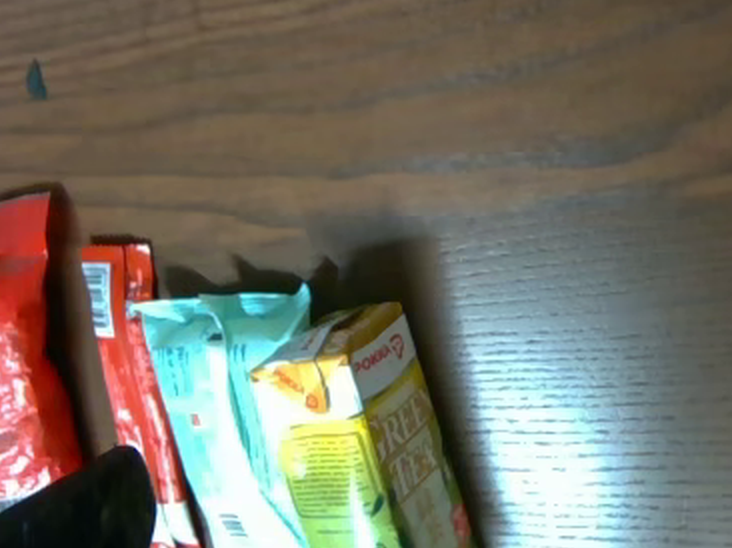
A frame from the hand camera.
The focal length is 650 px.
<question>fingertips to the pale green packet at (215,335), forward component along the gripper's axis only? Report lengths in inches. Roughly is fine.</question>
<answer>about 6in</answer>
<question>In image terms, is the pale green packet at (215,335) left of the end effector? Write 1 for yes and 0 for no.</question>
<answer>1</answer>
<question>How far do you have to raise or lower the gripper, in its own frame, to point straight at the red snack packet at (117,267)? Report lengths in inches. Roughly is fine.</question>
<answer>down 2in</answer>
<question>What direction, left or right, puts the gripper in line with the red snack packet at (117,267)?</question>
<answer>left</answer>
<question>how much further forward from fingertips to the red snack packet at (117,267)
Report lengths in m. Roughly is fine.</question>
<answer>about 0.18m</answer>
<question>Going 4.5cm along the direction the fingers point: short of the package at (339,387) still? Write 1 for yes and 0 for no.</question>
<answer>1</answer>
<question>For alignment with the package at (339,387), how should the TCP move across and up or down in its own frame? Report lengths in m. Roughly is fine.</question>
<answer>left 0.04m, down 0.05m</answer>
